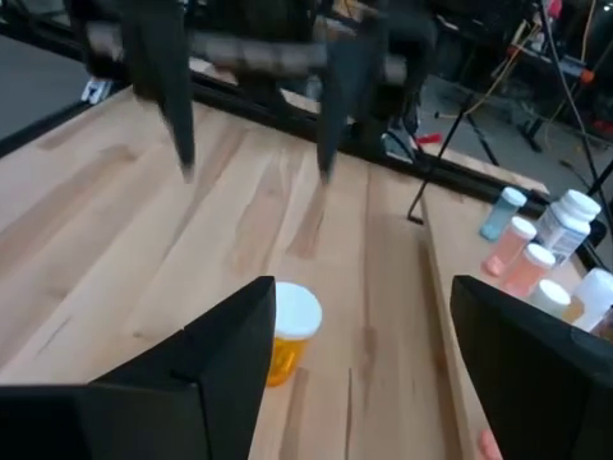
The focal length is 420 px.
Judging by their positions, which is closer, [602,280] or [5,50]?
[602,280]

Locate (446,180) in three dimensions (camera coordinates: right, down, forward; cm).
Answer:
(22.9, -8.1, 67.3)

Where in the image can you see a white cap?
[289,331]

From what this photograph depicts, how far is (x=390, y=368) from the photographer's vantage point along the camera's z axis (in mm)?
346

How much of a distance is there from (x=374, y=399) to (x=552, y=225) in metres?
0.292

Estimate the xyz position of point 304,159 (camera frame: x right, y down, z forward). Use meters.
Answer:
(-0.002, -0.103, 0.613)

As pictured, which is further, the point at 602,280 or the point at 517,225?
the point at 517,225

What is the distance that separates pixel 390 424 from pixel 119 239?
0.275 m

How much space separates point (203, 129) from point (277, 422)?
0.431 meters

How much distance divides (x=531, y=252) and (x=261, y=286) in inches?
13.34

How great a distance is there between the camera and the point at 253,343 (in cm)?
8.5

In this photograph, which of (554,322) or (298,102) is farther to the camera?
(298,102)

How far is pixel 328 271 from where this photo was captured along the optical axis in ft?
1.396

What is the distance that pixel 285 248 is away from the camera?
0.437 m

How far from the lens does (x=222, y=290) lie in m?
0.365

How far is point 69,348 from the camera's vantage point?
286mm

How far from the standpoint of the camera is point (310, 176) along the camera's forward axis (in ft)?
1.896

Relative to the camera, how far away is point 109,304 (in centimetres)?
32.2
